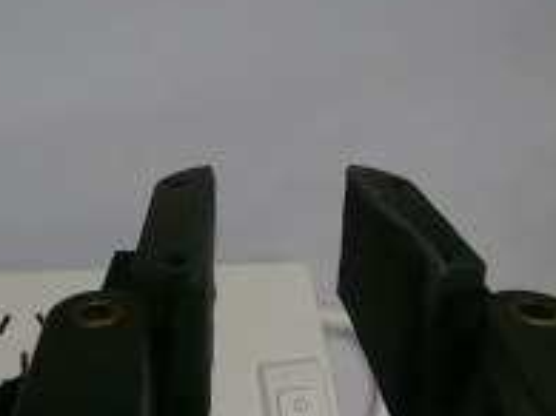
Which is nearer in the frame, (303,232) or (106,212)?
(106,212)

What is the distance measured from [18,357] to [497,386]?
0.188 metres

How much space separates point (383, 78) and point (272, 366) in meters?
0.200

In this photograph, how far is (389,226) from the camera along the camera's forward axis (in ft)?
0.304

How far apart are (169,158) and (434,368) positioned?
0.231 m

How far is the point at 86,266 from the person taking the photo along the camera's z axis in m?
0.259

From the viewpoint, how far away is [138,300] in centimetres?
7.7

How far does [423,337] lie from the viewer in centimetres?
8.2

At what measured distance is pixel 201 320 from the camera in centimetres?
8.3

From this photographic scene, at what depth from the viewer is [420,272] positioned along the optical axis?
0.083 meters

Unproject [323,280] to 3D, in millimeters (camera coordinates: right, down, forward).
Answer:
(21, 35, 303)

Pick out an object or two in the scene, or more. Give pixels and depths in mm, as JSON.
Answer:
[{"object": "square rocker button", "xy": [295, 411], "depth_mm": 243}]

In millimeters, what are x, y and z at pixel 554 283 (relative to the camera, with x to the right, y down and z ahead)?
(156, 43, 360)

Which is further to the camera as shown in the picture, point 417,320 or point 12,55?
point 12,55

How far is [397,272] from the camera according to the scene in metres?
0.089

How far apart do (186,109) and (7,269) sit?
11.9 centimetres

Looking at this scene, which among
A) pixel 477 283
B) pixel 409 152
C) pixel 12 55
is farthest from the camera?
pixel 409 152

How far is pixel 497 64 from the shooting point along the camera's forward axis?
0.422m
